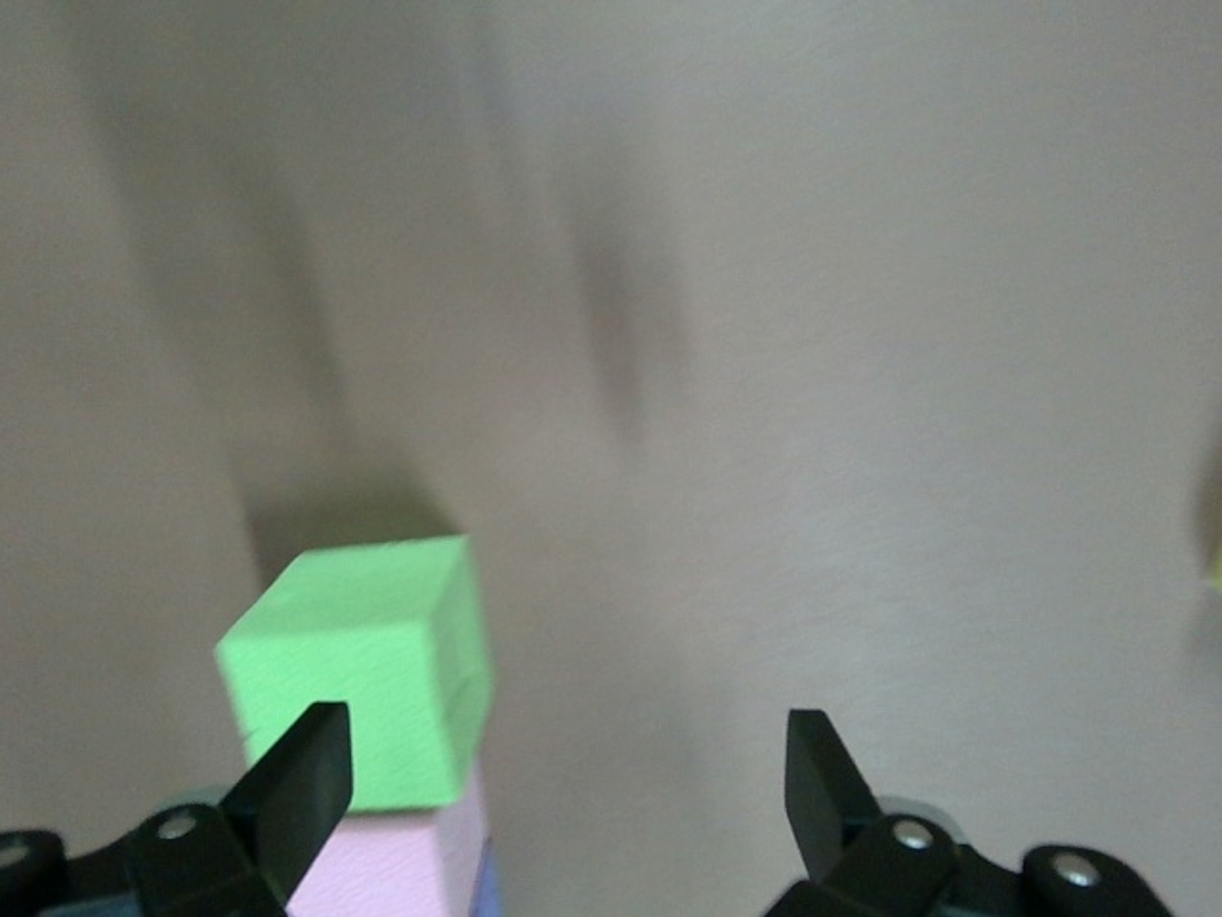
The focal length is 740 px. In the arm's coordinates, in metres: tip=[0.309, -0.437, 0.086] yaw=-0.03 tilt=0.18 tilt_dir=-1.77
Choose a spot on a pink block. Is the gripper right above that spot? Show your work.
Pink block: at (396, 864)
Going straight down, the gripper lands at: (595, 572)
Gap right in the picture ≈ -0.059 m
Gap up in the picture ≈ -0.070 m
Picture right, in the arm's axes = (cos(yaw), sin(yaw)) = (cos(-0.03), sin(-0.03)) = (1.000, -0.030)
Picture up, in the arm's axes = (-sin(yaw), cos(yaw)) = (0.030, 1.000)
Move = gap right × picture right + gap up × picture up = -0.059 × (1.000, -0.030) + (-0.070) × (0.030, 1.000) = (-0.061, -0.068) m
Target = tip + move = (0.309, -0.437) + (-0.061, -0.068) = (0.248, -0.505) m
Length of the move = √((-0.061)² + (-0.068)²) = 0.091 m
Lined up (within 0.02 m)? 0.091 ≥ 0.02, so no
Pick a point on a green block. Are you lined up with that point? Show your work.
Green block: at (371, 625)
Going straight down, the gripper lands at: (595, 572)
Gap right in the picture ≈ -0.058 m
Gap up in the picture ≈ 0.009 m, after correcting for the viewing angle (in raw pixels, the point is below the landing spot)
Picture right, in the arm's axes = (cos(yaw), sin(yaw)) = (cos(-0.03), sin(-0.03)) = (1.000, -0.030)
Picture up, in the arm's axes = (-sin(yaw), cos(yaw)) = (0.030, 1.000)
Move = gap right × picture right + gap up × picture up = -0.058 × (1.000, -0.030) + 0.009 × (0.030, 1.000) = (-0.058, 0.011) m
Target = tip + move = (0.309, -0.437) + (-0.058, 0.011) = (0.251, -0.426) m
Length of the move = √((-0.058)² + 0.011²) = 0.059 m
Lined up (within 0.02 m)? 0.059 ≥ 0.02, so no
